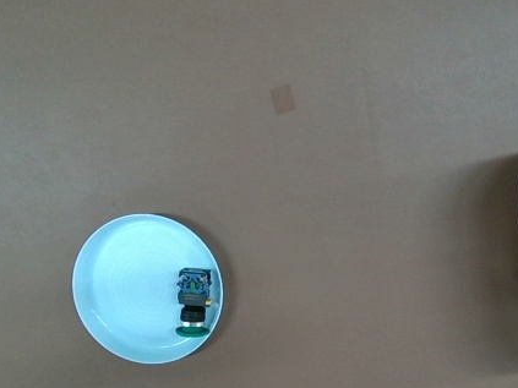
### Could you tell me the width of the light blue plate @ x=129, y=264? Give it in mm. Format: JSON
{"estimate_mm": 185}

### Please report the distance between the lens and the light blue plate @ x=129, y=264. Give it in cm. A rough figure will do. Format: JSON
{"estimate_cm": 58}

